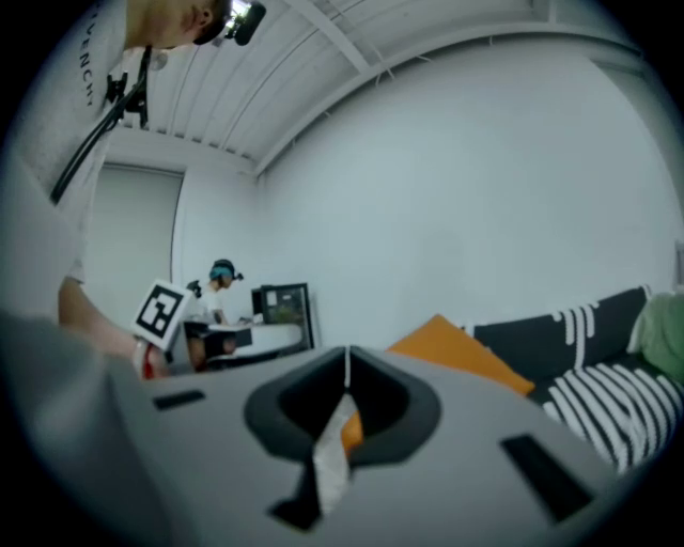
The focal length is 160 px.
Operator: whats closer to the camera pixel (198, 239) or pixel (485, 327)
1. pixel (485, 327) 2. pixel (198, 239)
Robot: 1
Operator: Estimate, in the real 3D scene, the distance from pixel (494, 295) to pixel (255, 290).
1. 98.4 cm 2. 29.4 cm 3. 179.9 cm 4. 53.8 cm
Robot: 3
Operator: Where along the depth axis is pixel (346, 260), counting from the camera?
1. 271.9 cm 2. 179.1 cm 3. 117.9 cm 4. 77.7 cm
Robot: 3
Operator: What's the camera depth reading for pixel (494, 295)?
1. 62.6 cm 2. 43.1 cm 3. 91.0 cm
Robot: 1
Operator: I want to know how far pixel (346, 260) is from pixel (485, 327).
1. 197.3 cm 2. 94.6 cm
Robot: 2
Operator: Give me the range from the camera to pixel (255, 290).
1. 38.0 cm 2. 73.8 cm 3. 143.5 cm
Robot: 3
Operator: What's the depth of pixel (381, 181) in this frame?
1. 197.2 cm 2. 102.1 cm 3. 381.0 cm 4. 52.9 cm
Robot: 2
